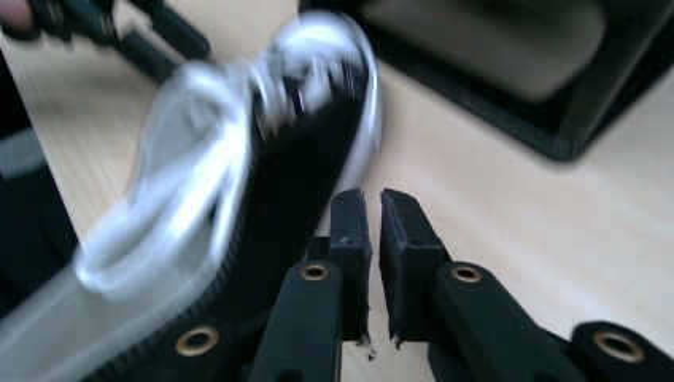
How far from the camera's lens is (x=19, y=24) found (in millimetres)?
193

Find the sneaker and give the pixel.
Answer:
(231, 198)

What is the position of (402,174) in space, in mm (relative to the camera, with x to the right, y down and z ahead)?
(40, -10, 210)

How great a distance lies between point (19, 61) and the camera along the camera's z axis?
0.35 meters

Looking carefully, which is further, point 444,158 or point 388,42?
point 388,42

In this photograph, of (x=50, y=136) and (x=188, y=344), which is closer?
(x=188, y=344)

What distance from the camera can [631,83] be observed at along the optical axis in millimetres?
235

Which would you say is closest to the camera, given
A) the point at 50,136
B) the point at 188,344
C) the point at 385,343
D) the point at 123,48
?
the point at 188,344

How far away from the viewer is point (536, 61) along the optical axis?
261 mm

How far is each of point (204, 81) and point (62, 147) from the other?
0.583ft

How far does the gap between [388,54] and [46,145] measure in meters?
0.27

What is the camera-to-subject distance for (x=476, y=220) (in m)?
0.19

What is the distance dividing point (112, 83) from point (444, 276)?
0.34 meters

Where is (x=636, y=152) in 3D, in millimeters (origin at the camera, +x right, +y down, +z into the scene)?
(177, -23, 202)

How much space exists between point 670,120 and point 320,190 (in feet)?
0.73

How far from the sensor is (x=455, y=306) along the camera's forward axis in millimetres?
61

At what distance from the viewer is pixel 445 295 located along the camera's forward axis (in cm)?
6.5

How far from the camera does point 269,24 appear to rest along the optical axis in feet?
1.11
